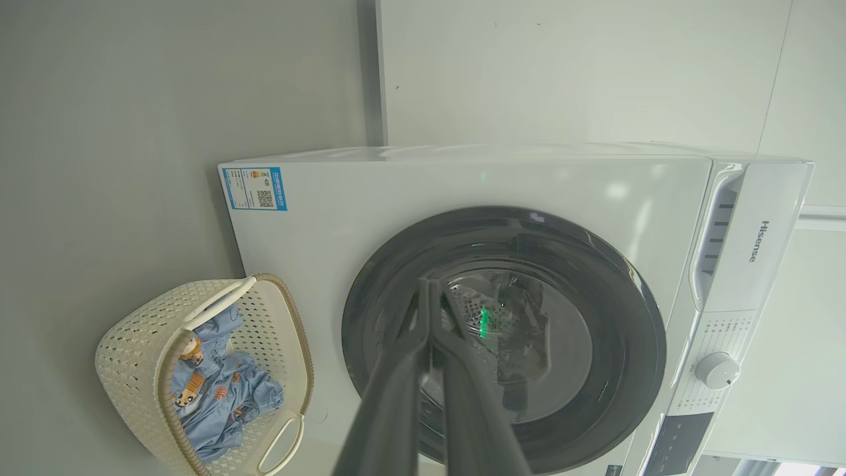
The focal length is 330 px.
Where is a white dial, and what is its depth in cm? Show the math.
Position in the image: (718, 370)
Opposite edges: (704, 383), (730, 356)
Span in pixels = sqrt((730 - 704)^2 + (383 - 356)^2) = 37 px
True span: about 4.8 cm
Depth = focal length * true span / span in pixels = 330 * 4.8 / 37 = 42.8 cm
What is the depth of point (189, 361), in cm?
38.5
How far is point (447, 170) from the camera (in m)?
0.394
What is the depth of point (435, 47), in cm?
77.5
